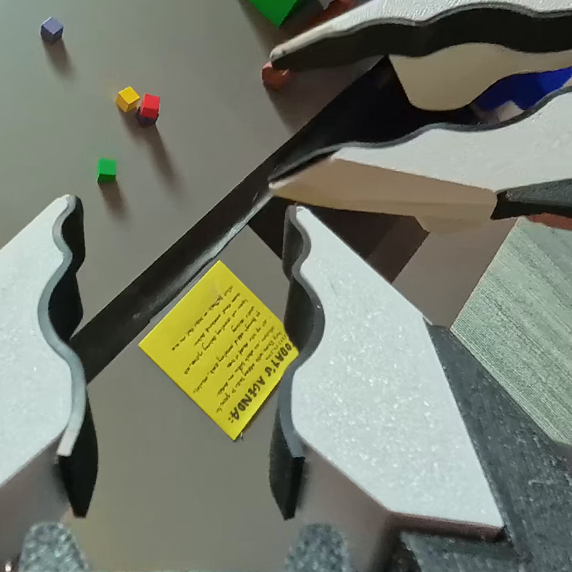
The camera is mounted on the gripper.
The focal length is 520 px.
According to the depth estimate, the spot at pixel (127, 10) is 35 centimetres from the camera.
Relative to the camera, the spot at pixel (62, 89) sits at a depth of 31 centimetres.
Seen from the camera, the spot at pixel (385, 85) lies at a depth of 45 centimetres.
